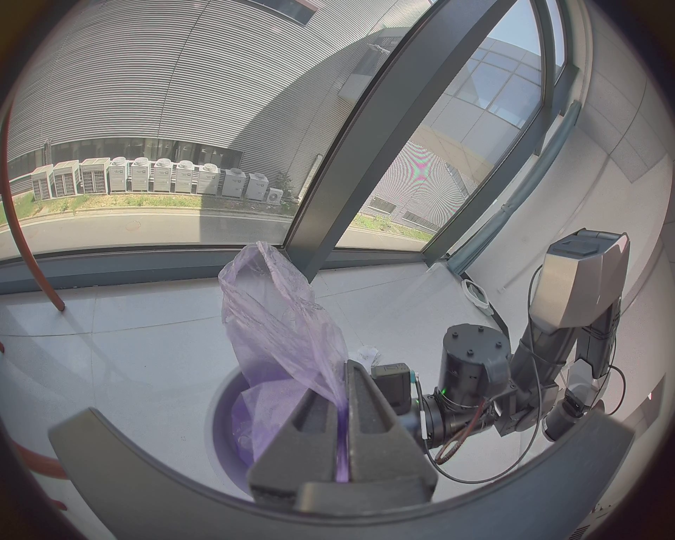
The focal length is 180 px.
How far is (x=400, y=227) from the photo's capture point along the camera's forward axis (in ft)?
3.706

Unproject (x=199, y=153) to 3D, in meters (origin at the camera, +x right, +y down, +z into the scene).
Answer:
(-0.319, -0.271, 0.316)

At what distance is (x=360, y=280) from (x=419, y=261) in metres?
0.981

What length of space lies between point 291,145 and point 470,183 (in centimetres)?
143.1

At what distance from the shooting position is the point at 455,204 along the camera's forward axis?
1.315 metres

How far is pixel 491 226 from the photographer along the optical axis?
1.745 m

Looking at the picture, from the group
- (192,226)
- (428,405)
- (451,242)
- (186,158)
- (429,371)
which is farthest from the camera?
(451,242)

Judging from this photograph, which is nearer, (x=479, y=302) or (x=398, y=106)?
(x=398, y=106)

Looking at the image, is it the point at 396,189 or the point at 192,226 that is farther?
the point at 396,189

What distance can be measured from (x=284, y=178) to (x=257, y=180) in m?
0.080

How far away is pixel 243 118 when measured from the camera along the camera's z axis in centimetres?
31.1

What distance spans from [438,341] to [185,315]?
114.8cm

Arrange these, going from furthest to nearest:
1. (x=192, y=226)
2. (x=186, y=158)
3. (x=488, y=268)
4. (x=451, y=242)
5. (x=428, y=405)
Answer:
(x=488, y=268), (x=451, y=242), (x=192, y=226), (x=186, y=158), (x=428, y=405)

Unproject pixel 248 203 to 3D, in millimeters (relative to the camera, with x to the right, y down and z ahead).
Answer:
(-267, -200, 497)

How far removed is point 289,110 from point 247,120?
104 mm

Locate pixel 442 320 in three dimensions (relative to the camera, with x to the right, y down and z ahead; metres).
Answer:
(0.708, 0.335, 1.118)

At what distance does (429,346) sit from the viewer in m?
0.848

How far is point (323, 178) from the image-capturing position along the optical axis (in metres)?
0.518

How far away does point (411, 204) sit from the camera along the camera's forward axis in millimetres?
990

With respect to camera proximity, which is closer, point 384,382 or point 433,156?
point 384,382

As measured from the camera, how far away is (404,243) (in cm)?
135.9

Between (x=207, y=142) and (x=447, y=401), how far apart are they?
0.599 meters

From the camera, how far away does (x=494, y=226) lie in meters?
1.721
